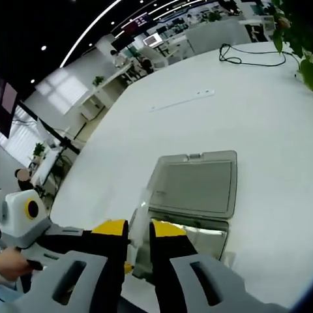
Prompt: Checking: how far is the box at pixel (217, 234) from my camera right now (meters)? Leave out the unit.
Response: 0.173

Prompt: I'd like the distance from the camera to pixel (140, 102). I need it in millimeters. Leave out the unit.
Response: 659

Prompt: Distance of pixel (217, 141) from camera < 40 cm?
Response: Yep

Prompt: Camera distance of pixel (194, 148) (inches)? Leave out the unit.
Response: 12.0

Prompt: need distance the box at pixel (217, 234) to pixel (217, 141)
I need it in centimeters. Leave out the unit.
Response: 18.9

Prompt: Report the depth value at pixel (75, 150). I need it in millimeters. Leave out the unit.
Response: 894

